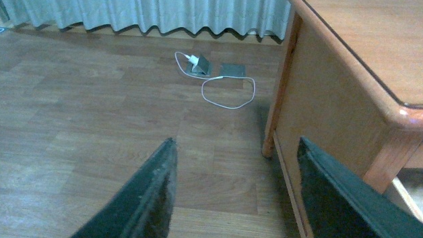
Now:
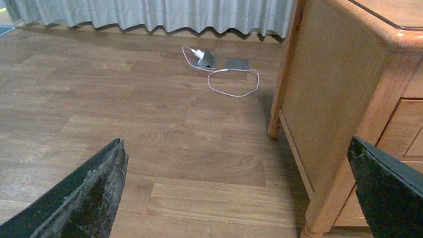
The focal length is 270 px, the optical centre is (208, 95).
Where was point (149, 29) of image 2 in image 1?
[143, 30]
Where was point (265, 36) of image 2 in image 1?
[263, 37]
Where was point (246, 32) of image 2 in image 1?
[243, 33]
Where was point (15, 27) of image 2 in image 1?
[4, 28]
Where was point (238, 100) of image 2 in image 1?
[232, 113]
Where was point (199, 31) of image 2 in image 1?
[194, 32]
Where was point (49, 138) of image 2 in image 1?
[34, 158]
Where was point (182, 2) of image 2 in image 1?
[177, 3]
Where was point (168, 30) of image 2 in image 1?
[162, 30]
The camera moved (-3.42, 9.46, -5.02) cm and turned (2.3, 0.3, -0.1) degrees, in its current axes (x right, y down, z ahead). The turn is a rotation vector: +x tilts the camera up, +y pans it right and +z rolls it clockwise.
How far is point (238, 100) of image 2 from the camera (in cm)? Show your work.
In image 1: (232, 113)
Lens distortion: small
With the camera's turn undone = (232, 113) rotated by (-2.3, -0.3, 0.1) degrees = (231, 124)
Shift in y = 124 - 100 = 24 px
Pixels from centre = 124 - 95 = 29 px
Depth = (focal length × move down - pixels from centre × move ahead) / shift = (270 × 9.46 - 29 × (-5.02)) / 24 = (2554.2 - (-145.58)) / 24 = 2699.78 / 24 = 112.5 cm
